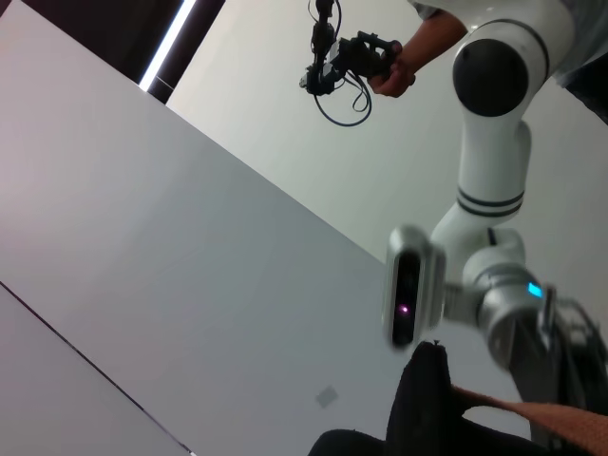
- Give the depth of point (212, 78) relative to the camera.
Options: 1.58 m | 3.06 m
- 3.06 m
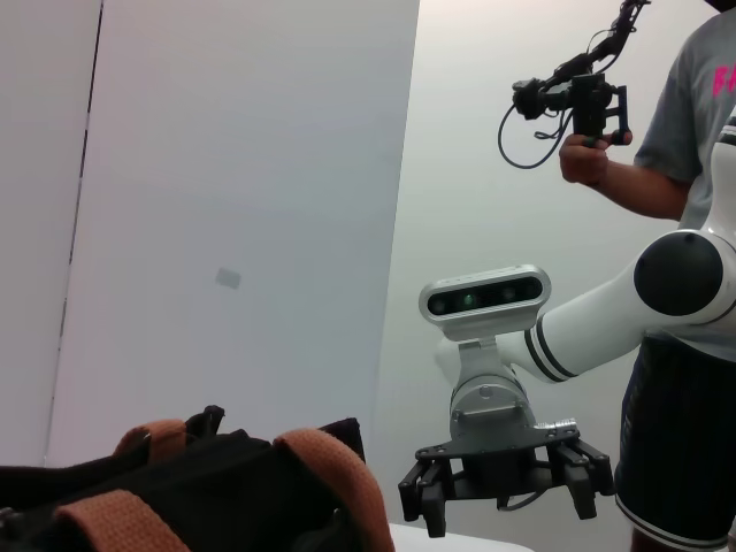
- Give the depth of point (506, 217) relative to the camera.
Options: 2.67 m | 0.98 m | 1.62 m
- 2.67 m
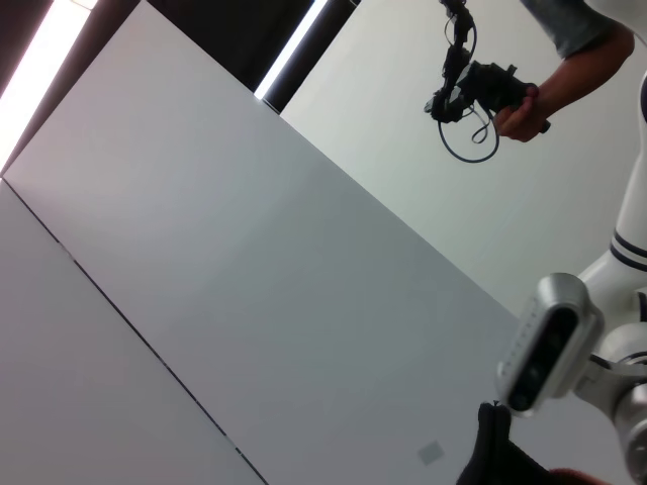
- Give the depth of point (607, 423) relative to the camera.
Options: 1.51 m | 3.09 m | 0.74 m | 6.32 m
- 0.74 m
